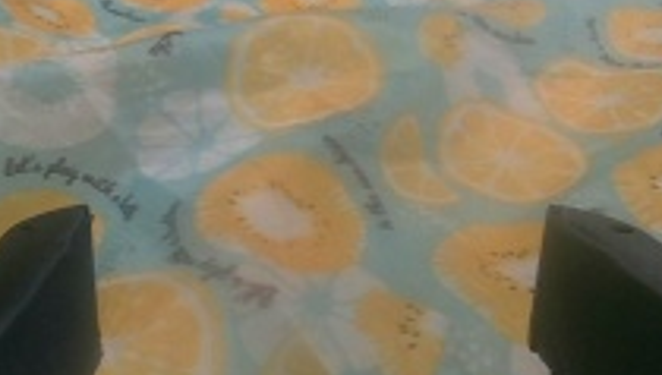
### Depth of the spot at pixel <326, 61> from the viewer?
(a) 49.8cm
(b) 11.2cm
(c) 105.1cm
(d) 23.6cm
d

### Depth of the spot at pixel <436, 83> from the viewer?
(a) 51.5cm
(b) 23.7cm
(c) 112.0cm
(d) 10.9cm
b

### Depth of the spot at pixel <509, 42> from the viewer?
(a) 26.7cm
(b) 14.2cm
a

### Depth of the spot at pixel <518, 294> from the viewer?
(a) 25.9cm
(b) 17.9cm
b

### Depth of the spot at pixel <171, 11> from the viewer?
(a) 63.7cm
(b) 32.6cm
b

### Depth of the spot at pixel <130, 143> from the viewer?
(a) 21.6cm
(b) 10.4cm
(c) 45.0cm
a

